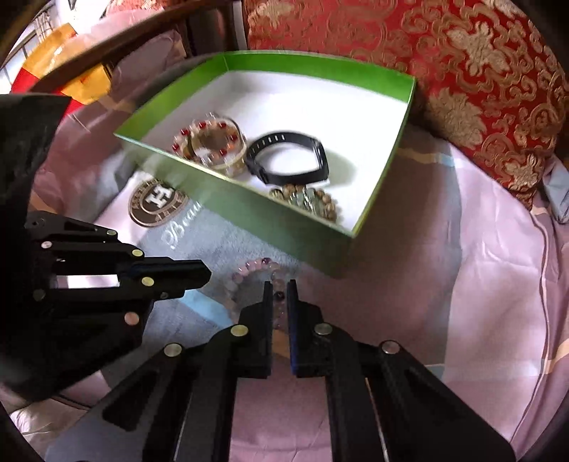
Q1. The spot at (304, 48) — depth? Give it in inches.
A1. 7.5 in

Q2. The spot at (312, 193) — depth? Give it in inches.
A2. 6.9 in

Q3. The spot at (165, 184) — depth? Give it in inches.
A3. 8.7 in

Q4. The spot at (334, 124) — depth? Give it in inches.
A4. 8.8 in

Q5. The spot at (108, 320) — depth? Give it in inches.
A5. 2.5 in

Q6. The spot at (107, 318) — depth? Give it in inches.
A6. 2.5 in

